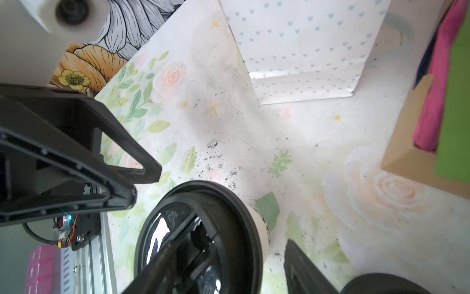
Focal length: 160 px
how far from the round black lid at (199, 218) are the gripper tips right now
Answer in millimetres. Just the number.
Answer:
23
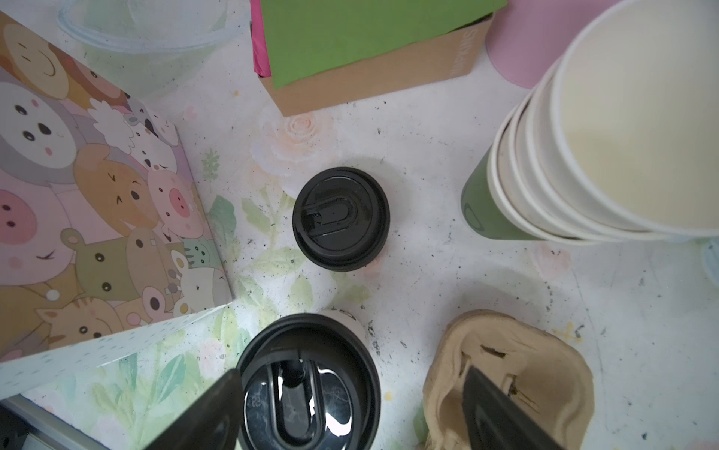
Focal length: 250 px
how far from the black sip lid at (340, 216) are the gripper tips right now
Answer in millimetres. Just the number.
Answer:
136
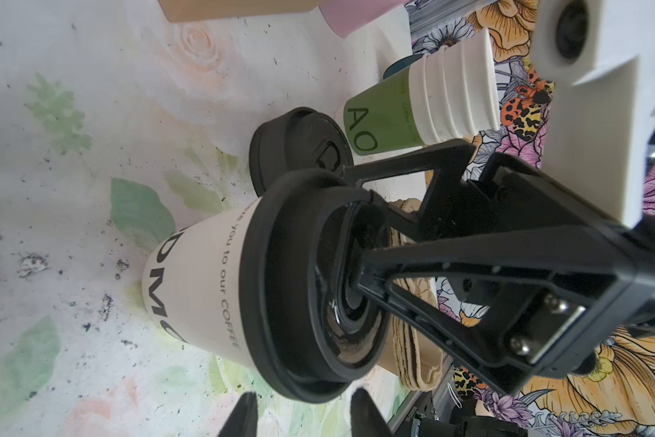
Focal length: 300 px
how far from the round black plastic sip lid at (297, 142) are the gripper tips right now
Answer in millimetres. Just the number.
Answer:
180
